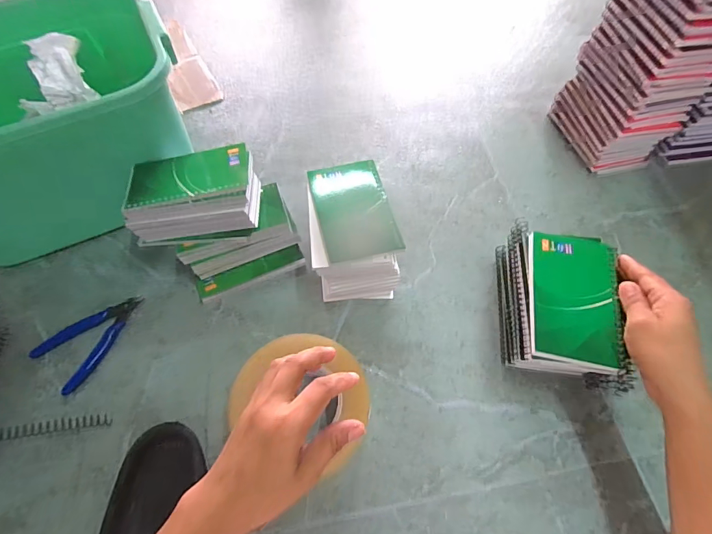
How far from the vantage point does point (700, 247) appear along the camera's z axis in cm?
53.6

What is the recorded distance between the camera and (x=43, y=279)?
1.809 feet

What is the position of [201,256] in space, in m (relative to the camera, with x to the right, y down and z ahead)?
(-0.185, -0.012, 0.499)

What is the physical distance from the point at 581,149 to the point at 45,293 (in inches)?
29.89

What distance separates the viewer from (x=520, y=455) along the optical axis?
0.419m

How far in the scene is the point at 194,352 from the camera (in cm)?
48.3

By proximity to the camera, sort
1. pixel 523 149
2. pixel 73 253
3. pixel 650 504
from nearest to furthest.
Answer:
pixel 650 504 → pixel 73 253 → pixel 523 149

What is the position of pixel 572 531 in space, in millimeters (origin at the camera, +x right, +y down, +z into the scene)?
(200, 244, 387)

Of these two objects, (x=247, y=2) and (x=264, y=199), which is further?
(x=247, y=2)

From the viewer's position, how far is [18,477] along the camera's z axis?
43.0cm

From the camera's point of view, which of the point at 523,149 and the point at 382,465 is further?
the point at 523,149

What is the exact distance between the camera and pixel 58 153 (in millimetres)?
489

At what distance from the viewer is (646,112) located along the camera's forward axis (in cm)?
52.1

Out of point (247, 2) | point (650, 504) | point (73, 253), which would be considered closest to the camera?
point (650, 504)

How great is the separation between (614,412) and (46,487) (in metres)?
0.587

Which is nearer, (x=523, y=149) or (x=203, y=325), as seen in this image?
(x=203, y=325)

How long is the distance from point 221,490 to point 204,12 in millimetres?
920

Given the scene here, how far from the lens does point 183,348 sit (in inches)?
19.22

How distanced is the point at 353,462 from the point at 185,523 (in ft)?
0.608

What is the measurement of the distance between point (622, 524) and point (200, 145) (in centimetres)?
69.7

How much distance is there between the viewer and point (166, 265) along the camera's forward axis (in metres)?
0.547

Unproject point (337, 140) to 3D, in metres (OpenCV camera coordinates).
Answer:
(-0.029, -0.197, 0.654)

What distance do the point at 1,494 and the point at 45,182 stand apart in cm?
34.0
